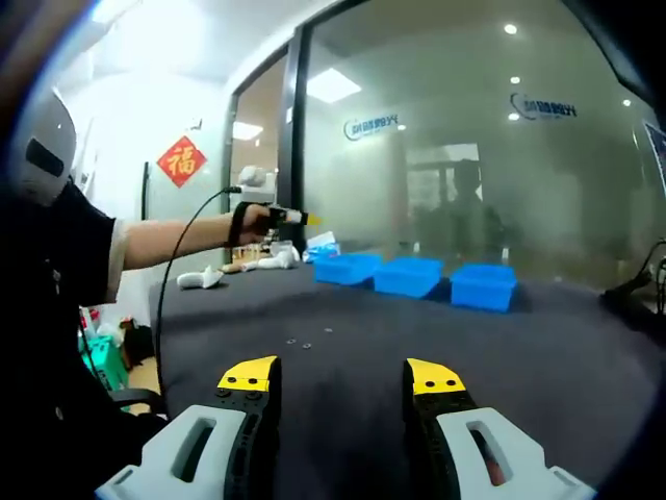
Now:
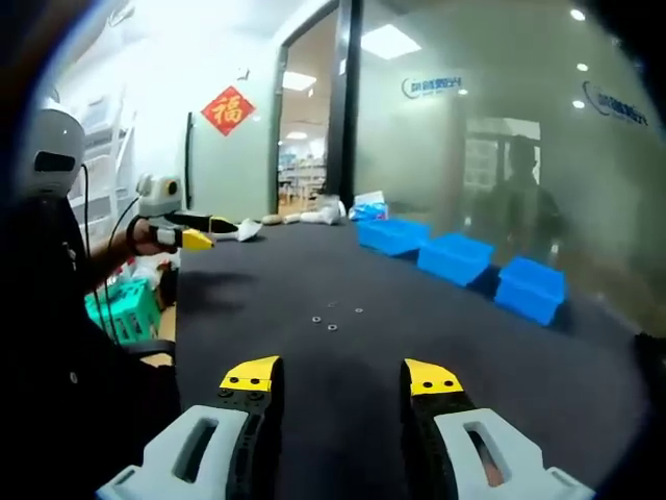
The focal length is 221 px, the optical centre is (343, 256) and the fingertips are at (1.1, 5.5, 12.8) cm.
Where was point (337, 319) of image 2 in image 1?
[309, 339]
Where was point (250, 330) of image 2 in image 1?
[228, 361]
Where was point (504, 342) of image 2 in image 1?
[467, 331]
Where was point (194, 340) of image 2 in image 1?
[178, 374]
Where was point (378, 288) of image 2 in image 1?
[341, 311]
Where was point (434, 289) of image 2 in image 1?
[393, 305]
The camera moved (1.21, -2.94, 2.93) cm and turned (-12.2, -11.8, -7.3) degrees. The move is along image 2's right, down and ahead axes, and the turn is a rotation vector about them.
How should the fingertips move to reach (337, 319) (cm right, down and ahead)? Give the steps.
Same point in image 1: (309, 339)
Lens distortion: too large to triangulate
Depth by eye ≈ 25.6 cm
Right of the camera ≈ -0.7 cm
Down from the camera ≈ 7.5 cm
Offset = (right, down, depth) - fingertips = (-0.7, 7.5, 25.6) - (1.1, 5.5, 12.8) = (-1.8, 2.0, 12.8) cm
Would the fingertips close on that exact spot? no
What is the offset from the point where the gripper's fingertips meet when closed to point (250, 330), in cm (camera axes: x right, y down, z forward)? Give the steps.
Same point in image 1: (228, 361)
Lens distortion: too large to triangulate
Depth by eye ≈ 22.3 cm
Right of the camera ≈ -10.5 cm
Down from the camera ≈ 8.3 cm
Offset = (right, down, depth) - fingertips = (-10.5, 8.3, 22.3) - (1.1, 5.5, 12.8) = (-11.6, 2.8, 9.5) cm
Would the fingertips close on that exact spot? no
